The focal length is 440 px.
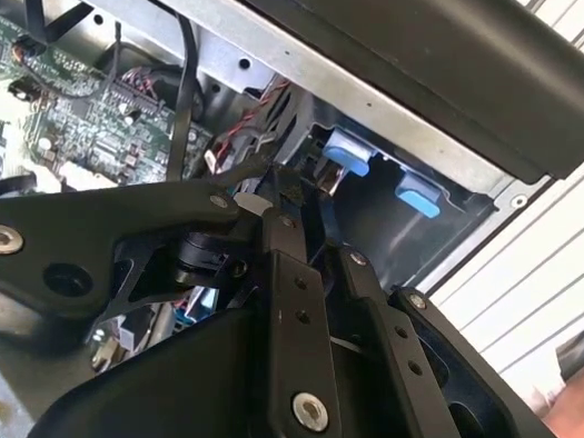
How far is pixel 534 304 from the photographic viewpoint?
1.300ft

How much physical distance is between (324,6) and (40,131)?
256 millimetres

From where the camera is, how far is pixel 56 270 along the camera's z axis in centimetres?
6.9

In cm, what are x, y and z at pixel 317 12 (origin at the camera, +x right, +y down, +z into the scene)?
(0.7, -5.4, 11.5)

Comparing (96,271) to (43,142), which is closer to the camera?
(96,271)

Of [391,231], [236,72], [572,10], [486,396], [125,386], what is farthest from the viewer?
[572,10]

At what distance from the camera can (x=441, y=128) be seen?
0.436 ft

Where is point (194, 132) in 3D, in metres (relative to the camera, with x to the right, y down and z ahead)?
(-0.066, -0.058, 0.293)

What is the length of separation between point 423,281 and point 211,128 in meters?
0.187

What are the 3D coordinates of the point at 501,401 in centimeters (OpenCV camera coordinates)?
(4.3, 3.8, 9.1)

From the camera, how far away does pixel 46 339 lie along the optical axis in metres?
0.064

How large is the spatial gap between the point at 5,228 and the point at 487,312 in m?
0.412

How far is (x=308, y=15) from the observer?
0.116m

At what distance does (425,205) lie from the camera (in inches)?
6.16

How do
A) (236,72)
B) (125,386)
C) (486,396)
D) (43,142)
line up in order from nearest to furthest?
1. (125,386)
2. (486,396)
3. (236,72)
4. (43,142)

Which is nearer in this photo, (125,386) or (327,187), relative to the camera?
(125,386)

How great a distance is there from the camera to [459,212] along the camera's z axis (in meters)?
0.170

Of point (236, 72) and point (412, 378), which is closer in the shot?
point (412, 378)

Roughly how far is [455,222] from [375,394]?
105mm

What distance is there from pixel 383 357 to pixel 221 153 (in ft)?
0.598

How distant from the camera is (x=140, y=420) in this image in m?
0.058

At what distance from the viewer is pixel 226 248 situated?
107 mm

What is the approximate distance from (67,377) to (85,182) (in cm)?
27.6
